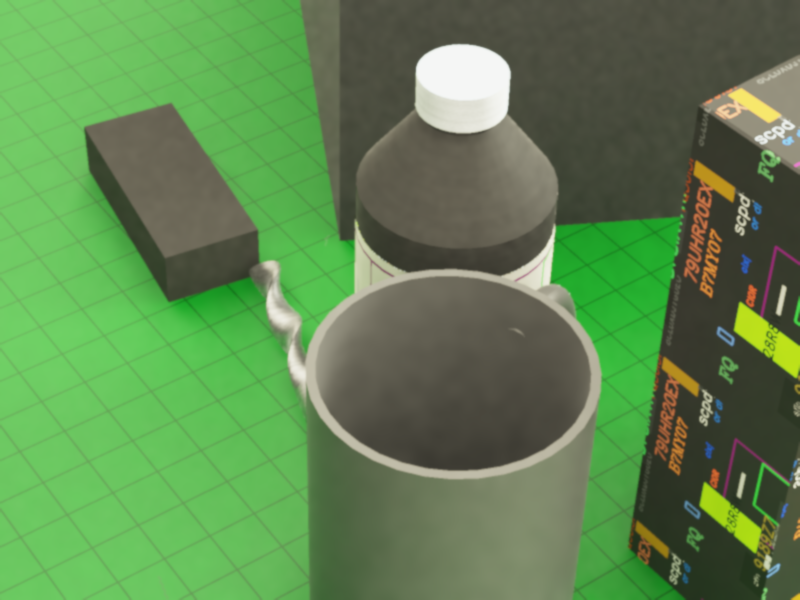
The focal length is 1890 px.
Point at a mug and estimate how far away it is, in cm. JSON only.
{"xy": [449, 409], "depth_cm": 64.0}
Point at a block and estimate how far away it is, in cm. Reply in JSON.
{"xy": [172, 201], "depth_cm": 75.5}
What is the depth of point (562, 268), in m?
0.766
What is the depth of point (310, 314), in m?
0.743
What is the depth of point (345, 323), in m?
0.590
